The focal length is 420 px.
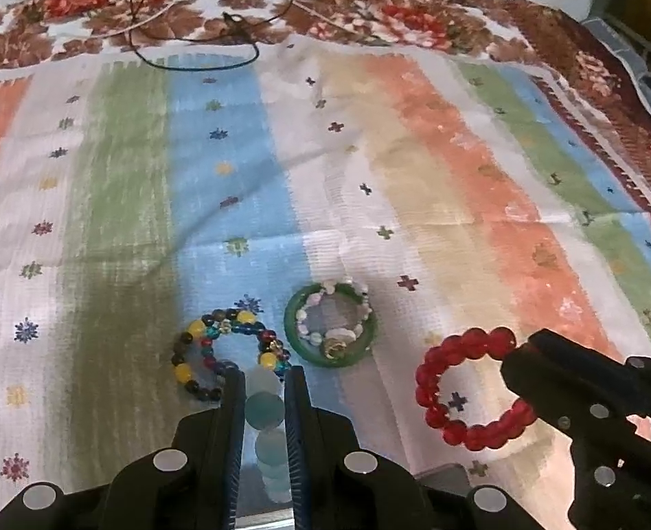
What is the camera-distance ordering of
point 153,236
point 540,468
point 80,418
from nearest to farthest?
point 80,418
point 540,468
point 153,236

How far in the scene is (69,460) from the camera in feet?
0.730

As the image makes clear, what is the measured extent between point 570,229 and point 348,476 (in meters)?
0.524

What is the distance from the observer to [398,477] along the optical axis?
0.074 metres

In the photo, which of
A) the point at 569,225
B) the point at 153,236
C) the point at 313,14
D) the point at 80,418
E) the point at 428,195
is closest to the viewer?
the point at 80,418

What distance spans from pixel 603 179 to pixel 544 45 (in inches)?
18.91

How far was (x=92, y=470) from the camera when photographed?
0.732 ft

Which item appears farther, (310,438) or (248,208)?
(248,208)

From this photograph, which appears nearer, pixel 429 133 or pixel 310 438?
pixel 310 438

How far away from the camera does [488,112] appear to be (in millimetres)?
624

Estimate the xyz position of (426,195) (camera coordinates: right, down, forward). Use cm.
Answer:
(11.2, -7.5, 44.9)

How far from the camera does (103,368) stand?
0.273 metres

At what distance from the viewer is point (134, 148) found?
16.61 inches

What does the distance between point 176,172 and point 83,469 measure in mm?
300

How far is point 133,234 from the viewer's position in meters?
0.353

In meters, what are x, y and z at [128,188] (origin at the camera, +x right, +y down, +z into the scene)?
(-0.195, -0.079, 0.386)

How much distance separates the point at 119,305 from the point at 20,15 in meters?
0.733

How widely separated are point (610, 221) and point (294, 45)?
55.8 centimetres

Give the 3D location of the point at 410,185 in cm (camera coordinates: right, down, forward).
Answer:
(9.5, -8.6, 45.5)

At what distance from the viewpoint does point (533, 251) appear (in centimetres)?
43.7

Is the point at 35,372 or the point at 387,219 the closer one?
the point at 35,372

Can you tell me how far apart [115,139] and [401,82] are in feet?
1.419

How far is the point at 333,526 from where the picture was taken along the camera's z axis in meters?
0.065
